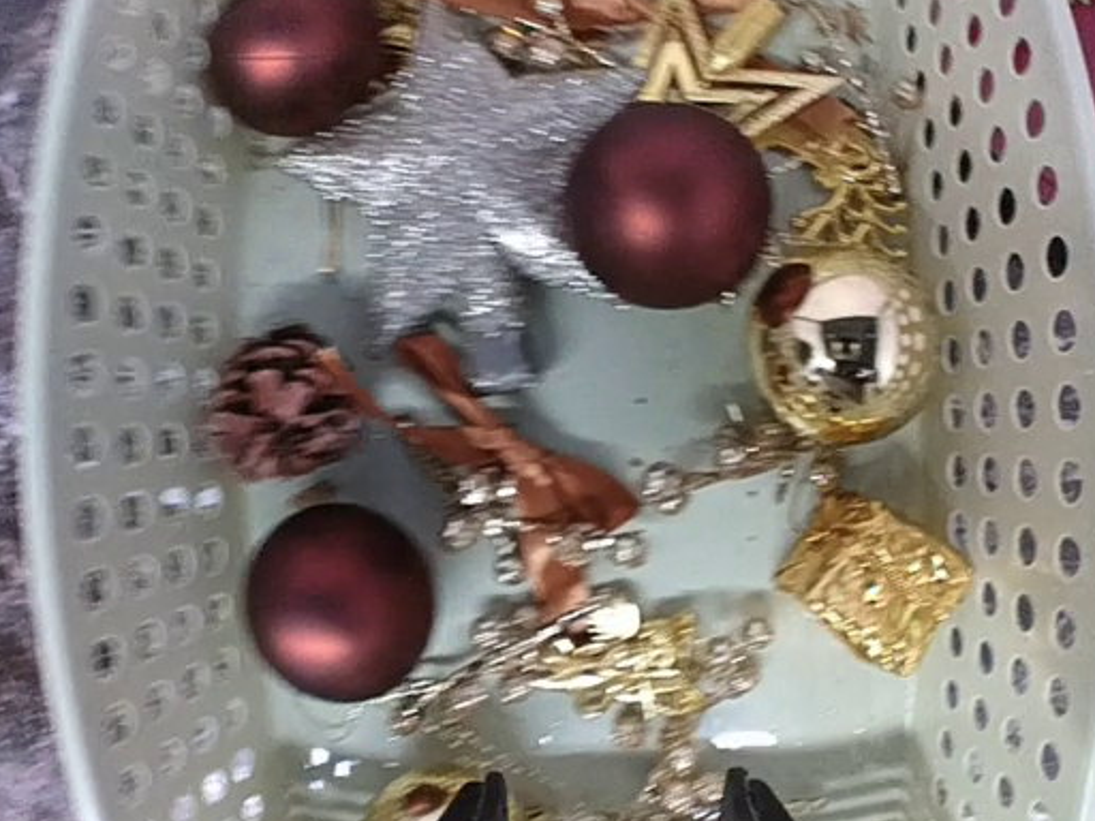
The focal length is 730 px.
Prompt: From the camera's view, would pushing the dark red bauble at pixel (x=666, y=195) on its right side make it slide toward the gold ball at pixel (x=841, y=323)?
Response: No.

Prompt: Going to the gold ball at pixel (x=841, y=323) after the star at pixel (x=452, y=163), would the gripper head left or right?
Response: Right.

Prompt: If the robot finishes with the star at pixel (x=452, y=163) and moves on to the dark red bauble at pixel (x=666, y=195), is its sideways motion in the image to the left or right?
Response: Right.

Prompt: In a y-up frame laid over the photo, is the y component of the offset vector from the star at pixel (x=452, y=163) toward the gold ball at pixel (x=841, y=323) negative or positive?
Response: Negative.

